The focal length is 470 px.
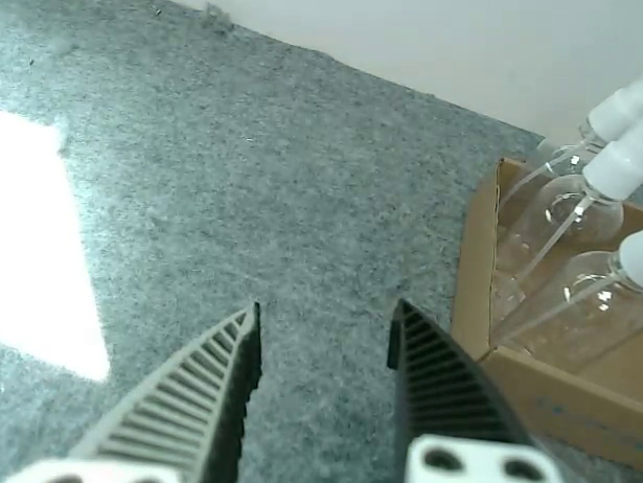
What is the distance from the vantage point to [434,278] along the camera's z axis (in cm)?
30.8

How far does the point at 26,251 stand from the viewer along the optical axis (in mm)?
257

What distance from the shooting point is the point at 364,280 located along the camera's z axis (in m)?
0.294

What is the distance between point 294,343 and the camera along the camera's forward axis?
254 mm

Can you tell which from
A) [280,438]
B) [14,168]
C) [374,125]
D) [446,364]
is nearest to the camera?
[446,364]

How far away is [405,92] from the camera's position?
0.456m

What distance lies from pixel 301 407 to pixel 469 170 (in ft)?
0.833

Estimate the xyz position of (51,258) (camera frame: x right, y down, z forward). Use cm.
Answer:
(-14.7, 0.9, 25.7)

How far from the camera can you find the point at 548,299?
0.235m

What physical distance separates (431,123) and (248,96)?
0.165m

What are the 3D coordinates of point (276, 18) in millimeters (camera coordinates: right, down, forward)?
(-43, -212, 453)

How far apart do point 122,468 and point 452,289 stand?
263 mm

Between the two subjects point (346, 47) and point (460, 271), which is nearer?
point (460, 271)

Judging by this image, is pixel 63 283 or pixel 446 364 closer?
pixel 446 364

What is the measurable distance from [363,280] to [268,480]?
0.128m

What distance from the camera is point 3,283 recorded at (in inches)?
9.52

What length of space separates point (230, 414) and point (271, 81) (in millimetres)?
370

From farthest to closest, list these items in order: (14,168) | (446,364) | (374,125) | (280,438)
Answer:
(374,125), (14,168), (280,438), (446,364)

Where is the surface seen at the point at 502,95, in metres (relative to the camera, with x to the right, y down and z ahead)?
(0.168, -0.136, 0.445)

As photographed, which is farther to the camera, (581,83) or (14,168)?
(581,83)

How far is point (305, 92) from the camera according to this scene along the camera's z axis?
417mm

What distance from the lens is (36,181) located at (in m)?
0.291

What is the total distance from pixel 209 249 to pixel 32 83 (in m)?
0.204
